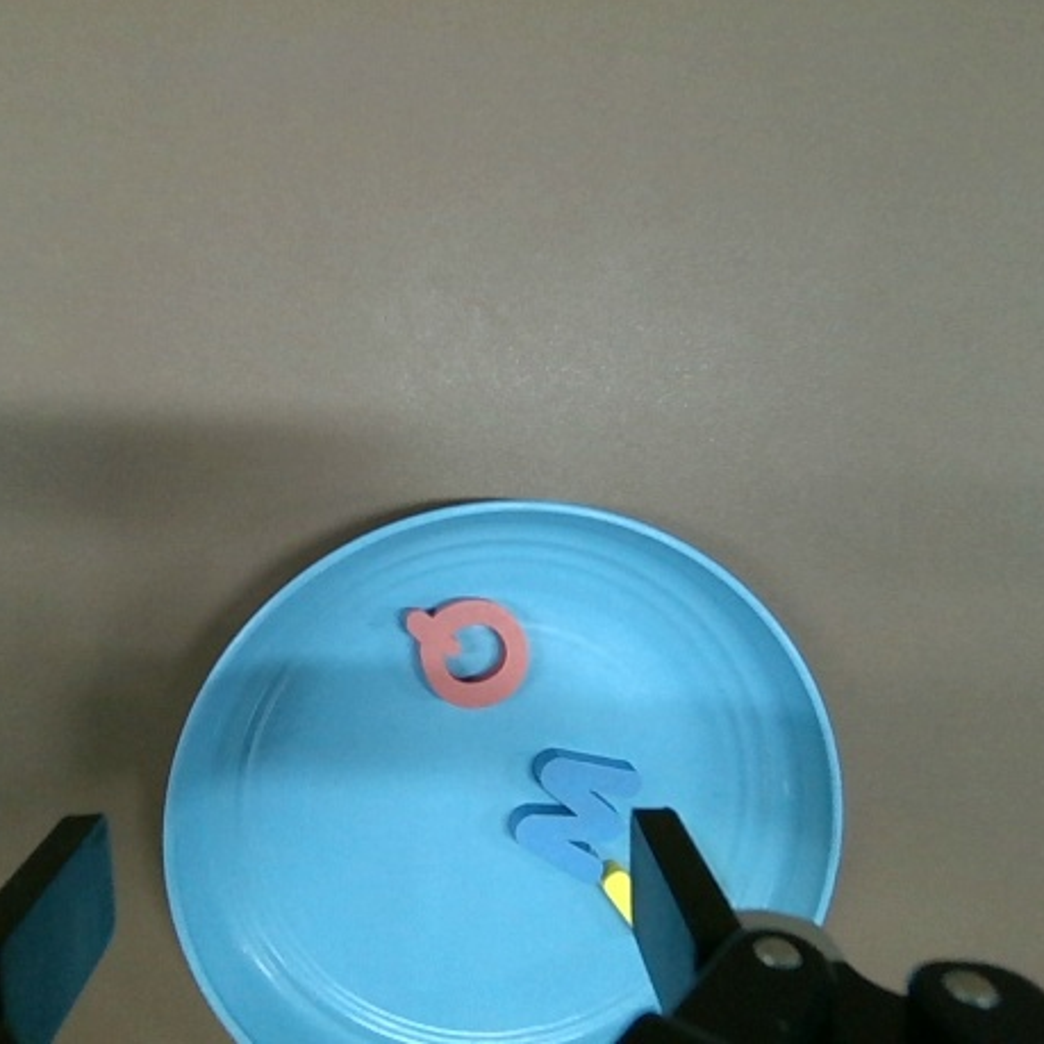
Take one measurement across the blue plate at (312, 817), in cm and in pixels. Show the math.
Actual size ~ 19.3 cm
Edges: (171, 772), (840, 772)
Apparent size = 840 - 171 = 669 px
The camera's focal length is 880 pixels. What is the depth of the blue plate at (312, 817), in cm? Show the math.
Distance from the camera = focal length * actual size / apparent size = 880 * 19.3 / 669 = 25.4 cm
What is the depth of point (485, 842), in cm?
27.0
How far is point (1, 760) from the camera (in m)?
0.262
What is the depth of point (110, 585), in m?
0.260
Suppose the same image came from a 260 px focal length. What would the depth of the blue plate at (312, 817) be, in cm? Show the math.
Distance from the camera = focal length * actual size / apparent size = 260 * 19.3 / 669 = 7.5 cm
